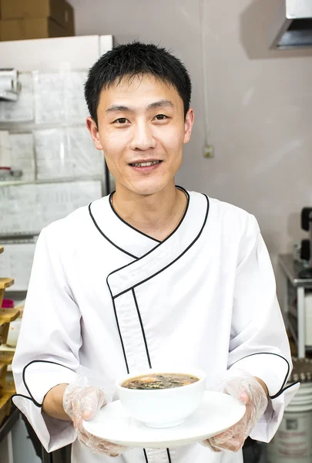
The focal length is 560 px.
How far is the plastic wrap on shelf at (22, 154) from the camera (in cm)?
270.3
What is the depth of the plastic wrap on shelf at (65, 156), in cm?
267.4
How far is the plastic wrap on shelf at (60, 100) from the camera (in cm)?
265.0
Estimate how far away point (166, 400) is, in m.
0.853
